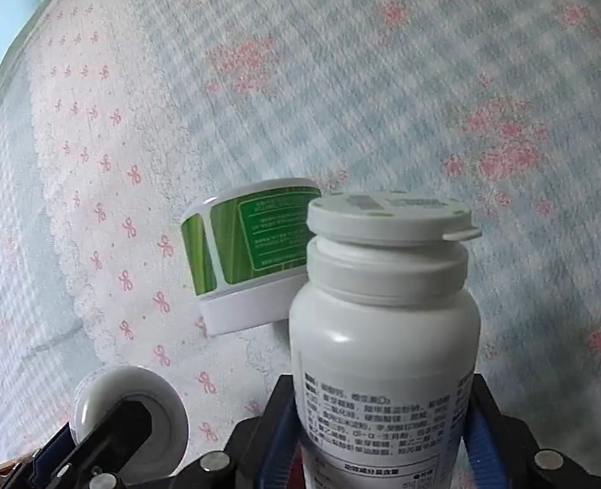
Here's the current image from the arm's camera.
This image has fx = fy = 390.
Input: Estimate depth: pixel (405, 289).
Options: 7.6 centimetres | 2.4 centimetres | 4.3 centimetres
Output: 7.6 centimetres
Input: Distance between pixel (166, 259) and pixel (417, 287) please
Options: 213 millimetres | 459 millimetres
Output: 213 millimetres
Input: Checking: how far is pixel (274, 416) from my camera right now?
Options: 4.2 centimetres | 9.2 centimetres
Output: 9.2 centimetres
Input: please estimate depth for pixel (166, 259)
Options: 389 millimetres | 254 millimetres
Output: 254 millimetres
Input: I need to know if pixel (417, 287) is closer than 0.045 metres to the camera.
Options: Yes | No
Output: No
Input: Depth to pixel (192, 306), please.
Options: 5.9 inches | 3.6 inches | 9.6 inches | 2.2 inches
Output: 9.6 inches
